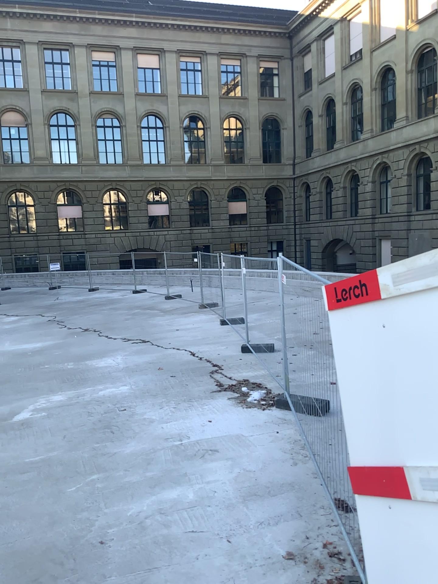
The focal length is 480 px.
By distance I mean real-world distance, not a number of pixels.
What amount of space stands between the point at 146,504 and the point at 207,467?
774 mm

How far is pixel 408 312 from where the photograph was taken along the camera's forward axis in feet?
7.16

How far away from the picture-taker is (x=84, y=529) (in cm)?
388

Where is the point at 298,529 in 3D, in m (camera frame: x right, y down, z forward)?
(0.64, 1.92, 3.80)

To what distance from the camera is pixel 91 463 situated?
488 centimetres

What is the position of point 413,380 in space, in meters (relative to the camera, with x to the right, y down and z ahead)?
(0.88, 0.43, 2.17)

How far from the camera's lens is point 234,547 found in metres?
3.62

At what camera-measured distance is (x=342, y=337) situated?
2.68 m

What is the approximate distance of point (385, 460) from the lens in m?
2.37

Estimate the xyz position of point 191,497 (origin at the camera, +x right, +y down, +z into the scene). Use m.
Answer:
(-0.23, 1.87, 4.26)

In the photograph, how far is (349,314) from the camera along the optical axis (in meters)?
2.59

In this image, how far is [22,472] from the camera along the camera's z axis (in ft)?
15.5

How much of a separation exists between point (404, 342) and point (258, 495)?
104 inches

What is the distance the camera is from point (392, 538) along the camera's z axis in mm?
2359
